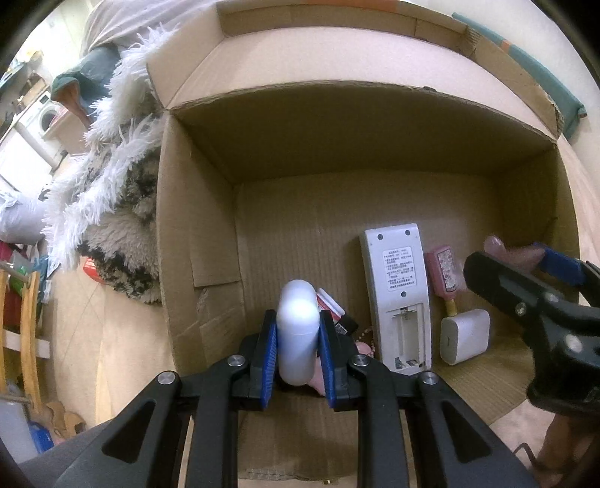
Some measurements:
Less than 30 cm between the lens and the spot at [124, 325]? -> Yes.
Taking the spot at [348, 359] as the closer one, how much farther is the spot at [264, 295] in centimeters? -> 9.9
What distance separates the spot at [378, 175] from the camera in centimeters? -> 17.8
what is distance of the spot at [426, 427] to the camera
Answer in centimeters. -> 4.3
Give an estimate of the distance between the spot at [124, 325] and the spot at [378, 175]. Answer in centimeters. -> 29.2
Estimate how far from the lens the spot at [435, 104] is. Answer in centimeters. -> 8.3
